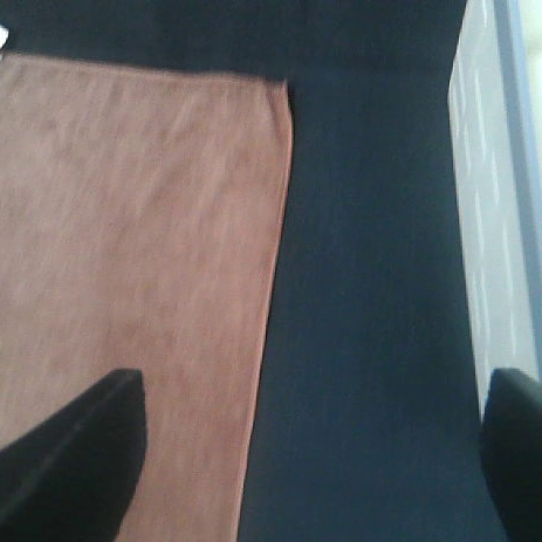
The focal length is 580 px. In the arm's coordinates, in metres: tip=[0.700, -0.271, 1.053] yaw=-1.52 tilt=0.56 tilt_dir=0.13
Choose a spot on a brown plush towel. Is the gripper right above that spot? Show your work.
Brown plush towel: pixel (111, 199)
Where the gripper would land: (322, 388)
Offset right in the image ≈ -0.133 m
Offset up in the image ≈ 0.117 m
Image right, in the arm's axes = (cos(yaw), sin(yaw)) = (cos(-1.52), sin(-1.52)) = (0.051, -0.999)
Image up, in the arm's axes = (-sin(yaw), cos(yaw)) = (0.999, 0.051)
Move = offset right × image right + offset up × image up = -0.133 × (0.051, -0.999) + 0.117 × (0.999, 0.051) = (0.110, 0.139) m
New position = tip + move = (0.700, -0.271) + (0.110, 0.139) = (0.810, -0.132) m
Distance to move = √(0.110² + 0.139²) = 0.177 m
Lined up (within 0.02 m)? 0.177 ≥ 0.02, so no
